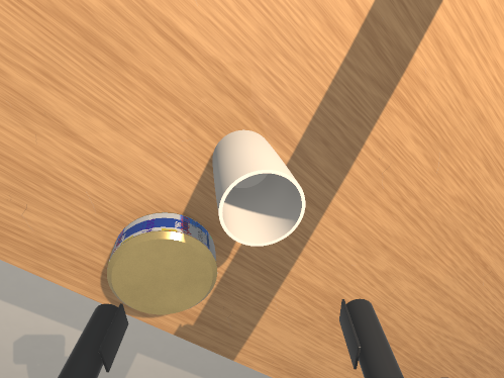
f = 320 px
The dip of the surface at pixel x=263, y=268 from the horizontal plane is 0 deg.
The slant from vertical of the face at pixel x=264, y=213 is 1 deg.
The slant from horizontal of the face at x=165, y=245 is 0 deg.
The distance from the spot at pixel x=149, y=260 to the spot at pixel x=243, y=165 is 11.3cm.
